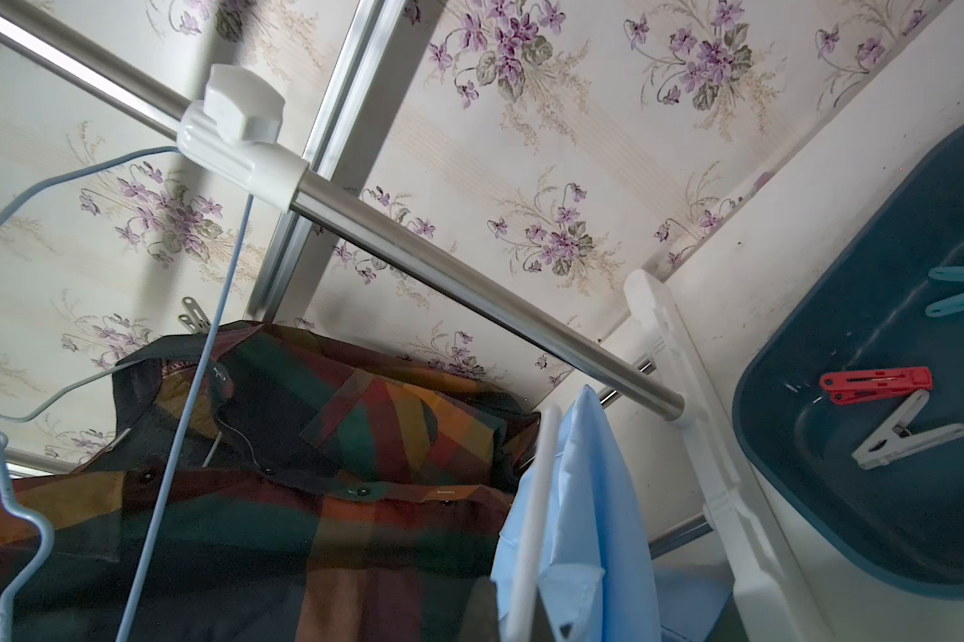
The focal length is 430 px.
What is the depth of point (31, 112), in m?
0.410
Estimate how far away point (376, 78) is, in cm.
40.8
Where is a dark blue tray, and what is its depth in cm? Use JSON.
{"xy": [963, 520], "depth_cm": 23.7}
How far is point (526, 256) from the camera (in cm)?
53.0
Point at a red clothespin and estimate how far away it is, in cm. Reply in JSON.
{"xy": [878, 383], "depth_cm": 27.8}
